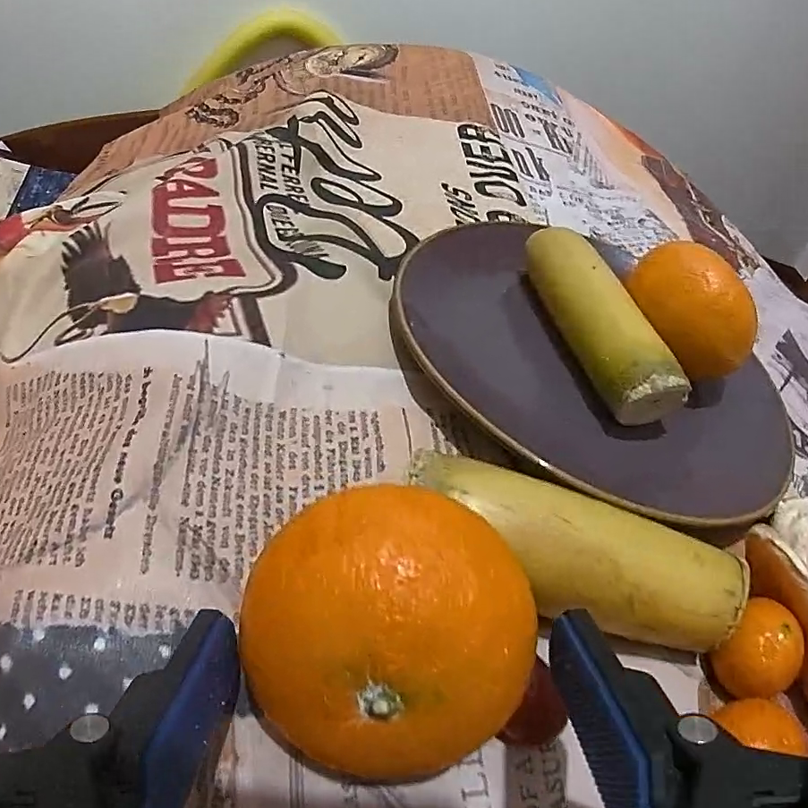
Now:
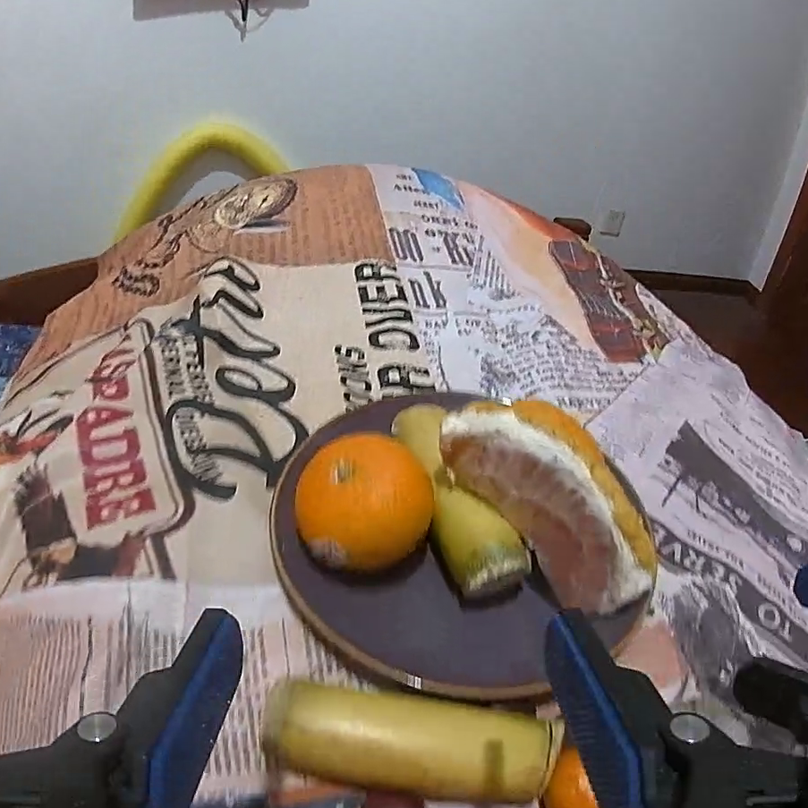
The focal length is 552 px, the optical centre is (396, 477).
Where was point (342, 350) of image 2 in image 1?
[448, 188]
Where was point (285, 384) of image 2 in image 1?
[390, 202]
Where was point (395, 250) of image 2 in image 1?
[496, 121]
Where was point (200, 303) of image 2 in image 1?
[298, 119]
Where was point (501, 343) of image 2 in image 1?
[606, 221]
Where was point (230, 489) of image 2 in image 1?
[339, 267]
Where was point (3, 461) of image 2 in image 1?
[52, 228]
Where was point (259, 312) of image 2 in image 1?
[357, 142]
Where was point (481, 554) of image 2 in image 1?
[643, 367]
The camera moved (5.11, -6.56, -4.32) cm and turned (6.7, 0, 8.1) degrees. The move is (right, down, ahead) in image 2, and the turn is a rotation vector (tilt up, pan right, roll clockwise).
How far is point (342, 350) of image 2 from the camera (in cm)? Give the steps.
Same point in image 1: (448, 188)
Lens distortion: too large to triangulate
Depth by eye ≈ 40.6 cm
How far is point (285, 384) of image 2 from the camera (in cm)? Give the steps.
Same point in image 1: (390, 202)
Lens distortion: too large to triangulate
Depth by eye ≈ 37.1 cm
